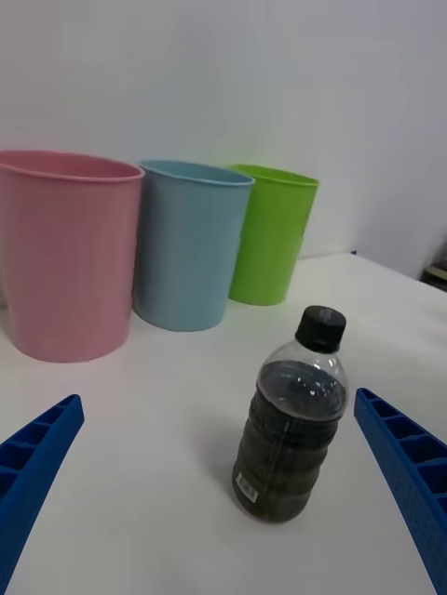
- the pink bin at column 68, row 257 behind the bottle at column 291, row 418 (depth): 13.3 centimetres
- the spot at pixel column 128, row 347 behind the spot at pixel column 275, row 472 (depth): 21.8 centimetres
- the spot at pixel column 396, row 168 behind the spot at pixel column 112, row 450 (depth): 66.0 centimetres
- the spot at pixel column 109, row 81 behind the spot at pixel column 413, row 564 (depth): 19.0 centimetres
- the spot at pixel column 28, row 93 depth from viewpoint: 43.4 centimetres
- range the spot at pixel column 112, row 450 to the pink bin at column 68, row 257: 20.2 centimetres
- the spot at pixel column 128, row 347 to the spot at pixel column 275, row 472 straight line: 28.3 centimetres
